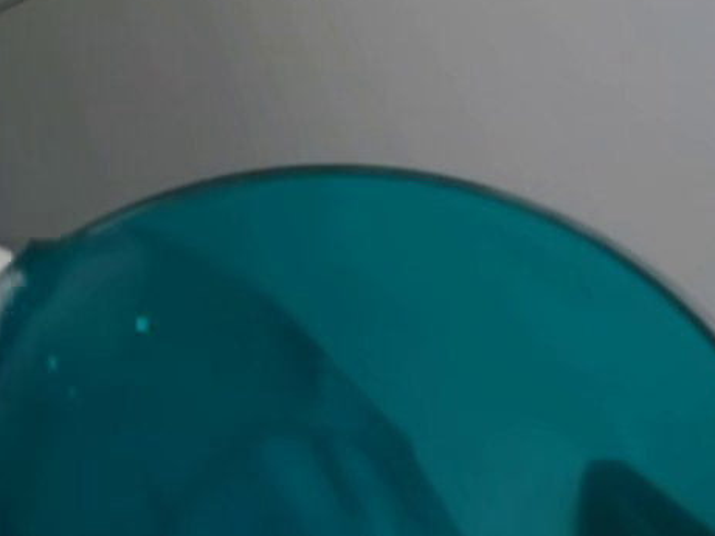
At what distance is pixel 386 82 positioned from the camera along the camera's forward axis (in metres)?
0.355

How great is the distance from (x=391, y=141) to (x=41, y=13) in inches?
6.91

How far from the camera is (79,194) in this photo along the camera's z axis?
40.8 cm

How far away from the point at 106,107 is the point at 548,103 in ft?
0.614

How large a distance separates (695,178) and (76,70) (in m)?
0.255

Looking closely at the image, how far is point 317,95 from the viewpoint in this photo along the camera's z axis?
366 millimetres

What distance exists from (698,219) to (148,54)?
0.738 feet

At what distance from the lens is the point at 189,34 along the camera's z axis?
1.261ft

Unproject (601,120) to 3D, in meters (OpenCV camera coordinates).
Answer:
(0.083, -0.051, 0.328)

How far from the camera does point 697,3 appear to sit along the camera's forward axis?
1.033 feet

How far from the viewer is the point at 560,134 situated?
1.093 ft

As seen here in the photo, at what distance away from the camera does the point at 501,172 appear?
341 millimetres

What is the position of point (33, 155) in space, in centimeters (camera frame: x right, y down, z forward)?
(-14.5, -5.0, 41.8)

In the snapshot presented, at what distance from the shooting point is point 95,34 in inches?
15.79

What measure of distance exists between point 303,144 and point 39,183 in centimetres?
13.0

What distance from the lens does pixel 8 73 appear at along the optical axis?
421 millimetres

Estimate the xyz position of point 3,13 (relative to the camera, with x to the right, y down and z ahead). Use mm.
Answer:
(-160, -116, 421)

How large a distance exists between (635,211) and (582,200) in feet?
0.057
